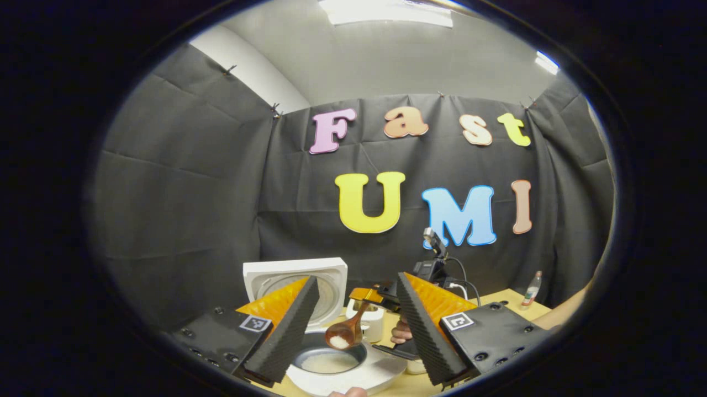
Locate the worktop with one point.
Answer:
(505, 295)

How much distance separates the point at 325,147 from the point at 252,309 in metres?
1.01

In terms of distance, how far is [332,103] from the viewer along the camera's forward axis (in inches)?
41.47

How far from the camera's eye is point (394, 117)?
3.008ft

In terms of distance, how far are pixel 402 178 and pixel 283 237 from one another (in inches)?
28.41

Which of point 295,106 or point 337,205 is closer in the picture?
point 337,205

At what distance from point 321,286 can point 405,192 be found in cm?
61.4

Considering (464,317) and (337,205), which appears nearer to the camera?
(464,317)

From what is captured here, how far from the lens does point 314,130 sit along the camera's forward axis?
1.02 metres

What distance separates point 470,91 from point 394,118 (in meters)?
1.92

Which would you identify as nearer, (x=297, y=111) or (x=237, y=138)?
(x=237, y=138)

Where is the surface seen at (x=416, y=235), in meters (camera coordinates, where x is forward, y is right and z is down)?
(0.774, 0.281, 0.175)

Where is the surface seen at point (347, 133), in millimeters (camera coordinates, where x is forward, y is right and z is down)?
(972, -52, -464)

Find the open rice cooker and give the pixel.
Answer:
(342,366)

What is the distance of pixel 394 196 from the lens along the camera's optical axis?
0.83 m

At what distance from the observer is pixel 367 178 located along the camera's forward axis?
879mm

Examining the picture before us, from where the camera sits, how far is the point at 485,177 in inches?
28.21

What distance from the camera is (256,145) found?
956 mm

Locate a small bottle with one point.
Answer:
(531, 289)

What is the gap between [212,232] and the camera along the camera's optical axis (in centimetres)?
63.9

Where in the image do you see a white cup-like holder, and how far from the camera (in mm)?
[371, 322], 458 mm
